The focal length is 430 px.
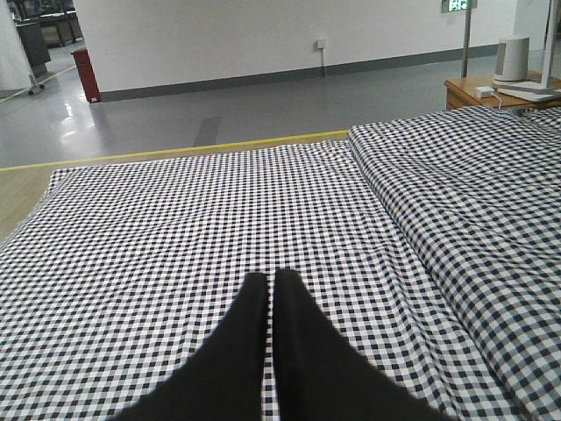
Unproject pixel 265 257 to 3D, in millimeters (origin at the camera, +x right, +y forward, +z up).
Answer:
(-9, 918, -137)

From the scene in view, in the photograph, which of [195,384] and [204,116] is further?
[204,116]

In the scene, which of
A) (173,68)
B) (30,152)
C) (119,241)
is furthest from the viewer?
(173,68)

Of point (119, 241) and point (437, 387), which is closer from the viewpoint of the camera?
point (437, 387)

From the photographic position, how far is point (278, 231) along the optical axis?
1.00 meters

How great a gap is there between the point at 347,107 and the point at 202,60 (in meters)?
1.74

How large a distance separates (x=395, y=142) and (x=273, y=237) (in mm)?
500

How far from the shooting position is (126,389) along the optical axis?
658 mm

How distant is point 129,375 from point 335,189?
0.68m

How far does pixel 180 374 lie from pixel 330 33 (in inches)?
179.96

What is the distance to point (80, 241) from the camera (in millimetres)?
1081

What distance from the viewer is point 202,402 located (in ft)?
0.23

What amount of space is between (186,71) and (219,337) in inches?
181.73

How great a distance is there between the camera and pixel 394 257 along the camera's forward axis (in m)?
0.86

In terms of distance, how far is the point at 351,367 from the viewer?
8.0 centimetres

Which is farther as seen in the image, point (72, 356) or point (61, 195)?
point (61, 195)

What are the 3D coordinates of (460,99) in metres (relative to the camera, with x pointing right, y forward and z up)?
(0.810, 1.854, 0.395)

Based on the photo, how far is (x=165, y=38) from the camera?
14.142 feet

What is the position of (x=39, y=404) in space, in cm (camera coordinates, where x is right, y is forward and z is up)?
(-34.1, 65.5, -31.6)

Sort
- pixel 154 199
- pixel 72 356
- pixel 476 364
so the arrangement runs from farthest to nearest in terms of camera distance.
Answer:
pixel 154 199
pixel 72 356
pixel 476 364

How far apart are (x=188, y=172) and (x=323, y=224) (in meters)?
0.56

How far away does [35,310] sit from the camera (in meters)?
0.86

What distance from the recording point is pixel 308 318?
0.318 ft
